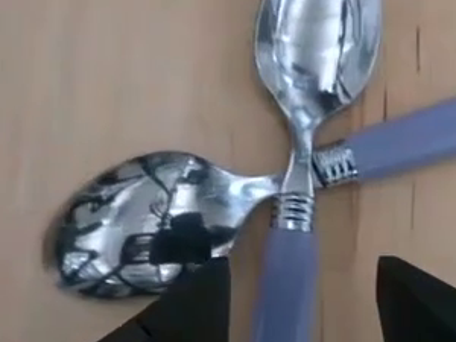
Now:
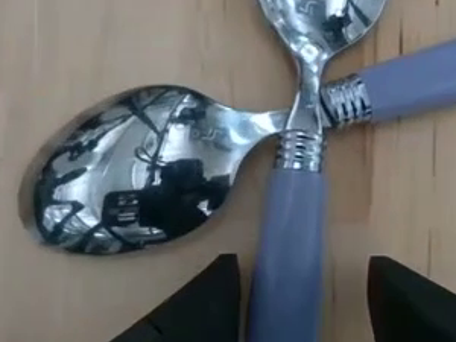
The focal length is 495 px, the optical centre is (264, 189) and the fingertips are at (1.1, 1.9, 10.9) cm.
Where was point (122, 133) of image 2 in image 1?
[136, 191]
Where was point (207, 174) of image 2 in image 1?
[210, 224]
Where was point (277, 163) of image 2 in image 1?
[273, 223]
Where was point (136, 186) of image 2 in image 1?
[147, 238]
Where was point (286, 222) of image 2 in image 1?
[280, 274]
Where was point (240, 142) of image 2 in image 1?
[240, 199]
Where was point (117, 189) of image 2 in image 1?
[131, 241]
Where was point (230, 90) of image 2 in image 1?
[231, 155]
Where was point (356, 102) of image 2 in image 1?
[343, 164]
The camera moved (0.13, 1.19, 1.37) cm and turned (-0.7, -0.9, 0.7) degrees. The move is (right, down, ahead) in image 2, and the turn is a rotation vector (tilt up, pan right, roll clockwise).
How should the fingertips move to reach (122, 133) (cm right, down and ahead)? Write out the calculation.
In image 1: (136, 191)
Lens distortion: small
Without the rotation = (136, 191) rotated by (0.7, 0.9, -0.7) degrees = (144, 186)
Shift in y = 186 - 133 = 53 px
Pixels from centre = 186 - 189 = -3 px
Depth = (focal length * move down - pixels from centre * move ahead) / shift = (495 * 1.19 - (-3) * 1.37) / 53 = (589.05 - (-4.11)) / 53 = 593.16 / 53 = 11.2 cm
Right of the camera = (x - centre x) * depth / focal length = (122 - 264) * 11.2 / 495 = -3.2 cm
Down from the camera = (y - centre y) * depth / focal length = (133 - 189) * 11.2 / 495 = -1.3 cm
From the fingertips = (right, down, depth) - fingertips = (-3.2, -1.3, 11.2) - (1.1, 1.9, 10.9) = (-4.3, -3.2, 0.3) cm
Between the fingers? no
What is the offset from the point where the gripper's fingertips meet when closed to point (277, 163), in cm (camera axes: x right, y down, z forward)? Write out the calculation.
In image 1: (273, 223)
Lens distortion: small
Without the rotation = (273, 223) rotated by (0.7, 0.9, -0.7) degrees = (281, 217)
Shift in y = 217 - 163 = 54 px
Pixels from centre = 217 - 189 = 28 px
Depth = (focal length * move down - pixels from centre * move ahead) / shift = (495 * 1.19 - 28 * 1.37) / 54 = (589.05 - 38.36) / 54 = 550.69 / 54 = 10.2 cm
Right of the camera = (x - centre x) * depth / focal length = (277 - 264) * 10.2 / 495 = 0.3 cm
Down from the camera = (y - centre y) * depth / focal length = (163 - 189) * 10.2 / 495 = -0.5 cm
From the fingertips = (right, down, depth) - fingertips = (0.3, -0.5, 10.2) - (1.1, 1.9, 10.9) = (-0.8, -2.4, -0.7) cm
Between the fingers? no
